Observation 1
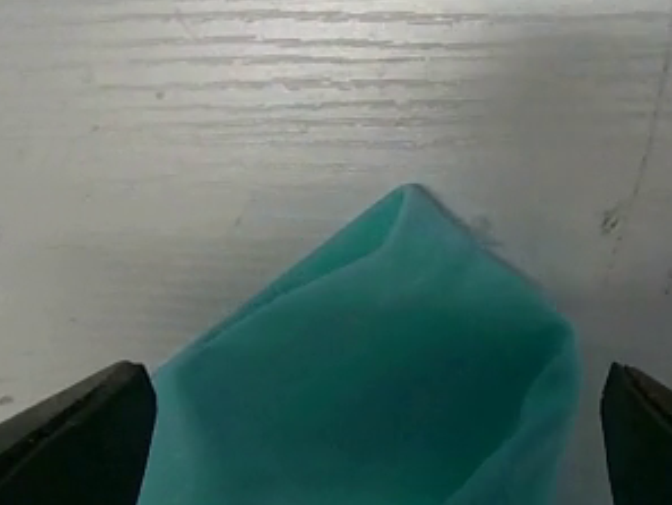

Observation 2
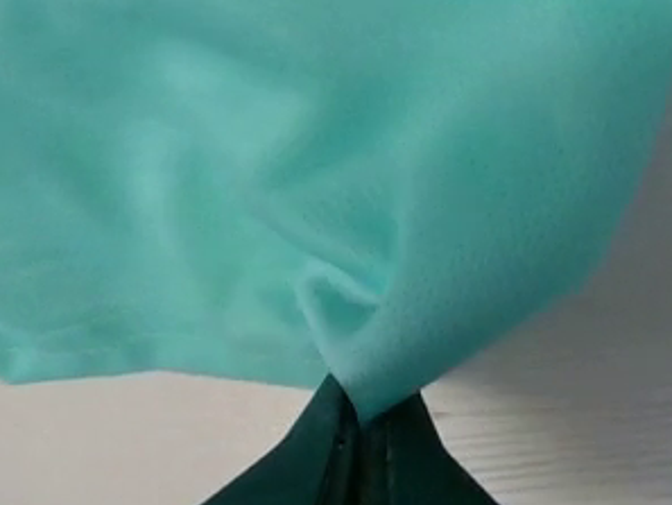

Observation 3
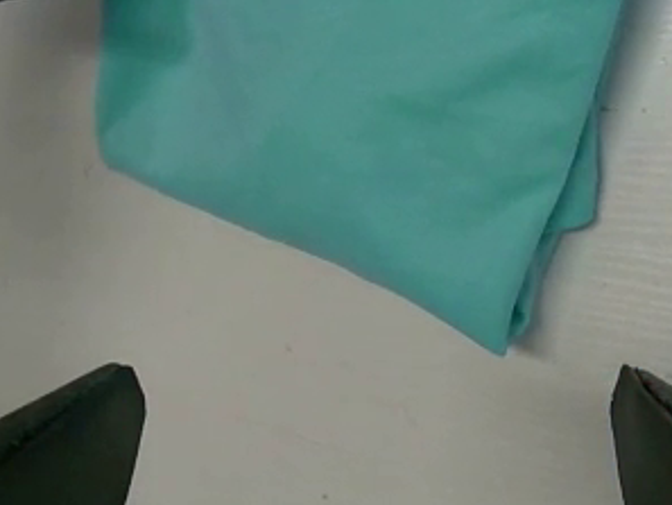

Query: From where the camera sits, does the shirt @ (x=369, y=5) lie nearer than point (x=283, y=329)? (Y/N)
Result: Y
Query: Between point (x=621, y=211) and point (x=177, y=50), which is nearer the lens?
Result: point (x=621, y=211)
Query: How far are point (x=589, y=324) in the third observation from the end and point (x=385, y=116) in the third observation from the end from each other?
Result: 2 inches
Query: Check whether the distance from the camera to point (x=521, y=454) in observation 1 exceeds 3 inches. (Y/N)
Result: Y
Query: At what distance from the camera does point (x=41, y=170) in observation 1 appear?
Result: 7 inches
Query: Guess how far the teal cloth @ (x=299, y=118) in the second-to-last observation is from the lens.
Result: 6 inches
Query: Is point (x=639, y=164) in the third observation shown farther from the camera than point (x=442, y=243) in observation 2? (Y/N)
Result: Y
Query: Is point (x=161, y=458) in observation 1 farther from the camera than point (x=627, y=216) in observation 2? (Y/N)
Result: Y
